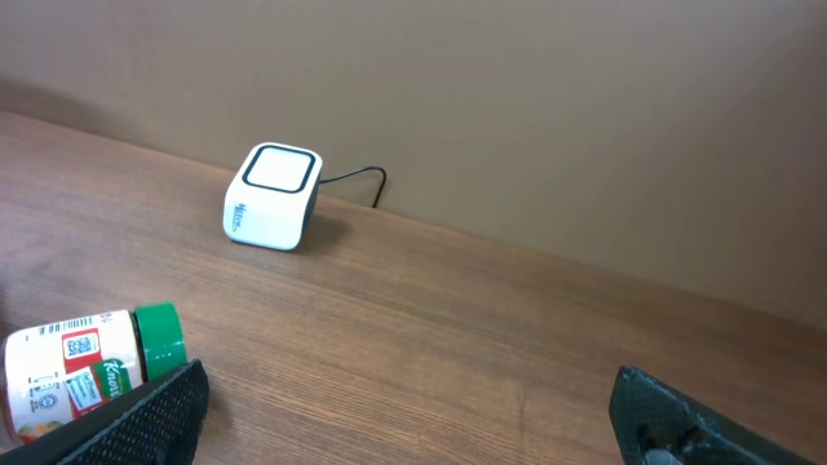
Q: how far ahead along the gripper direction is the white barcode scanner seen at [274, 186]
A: 377 millimetres
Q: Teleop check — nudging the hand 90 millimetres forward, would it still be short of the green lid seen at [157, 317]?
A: yes
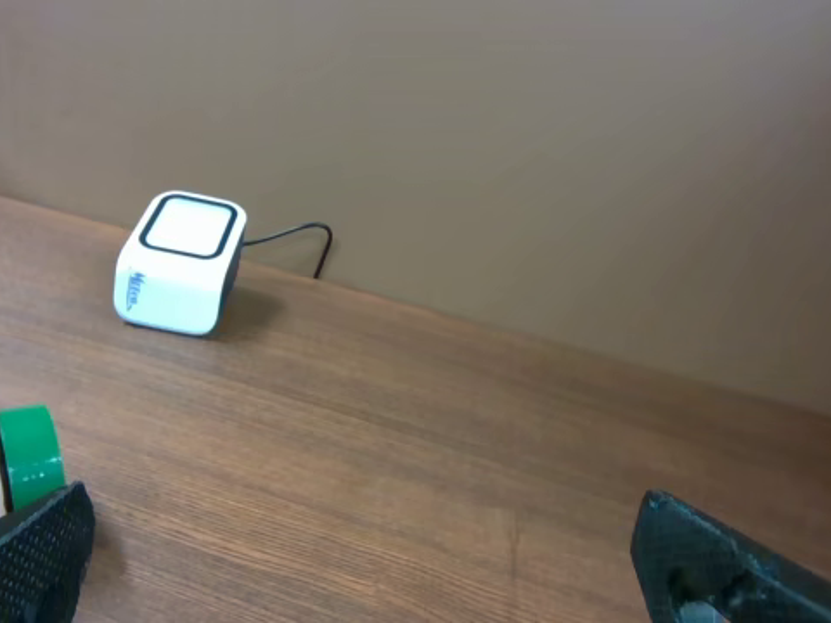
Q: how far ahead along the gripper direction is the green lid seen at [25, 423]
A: 138 millimetres
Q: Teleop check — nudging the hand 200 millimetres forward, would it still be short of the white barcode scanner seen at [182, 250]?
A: yes
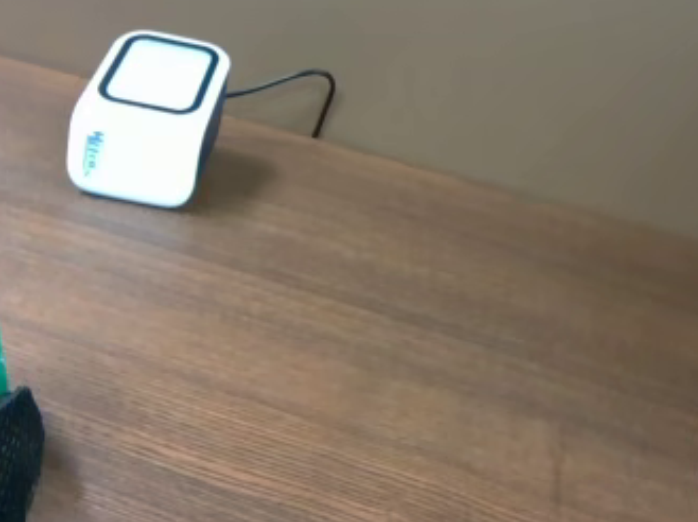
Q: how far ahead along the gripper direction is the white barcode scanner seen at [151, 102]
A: 377 millimetres
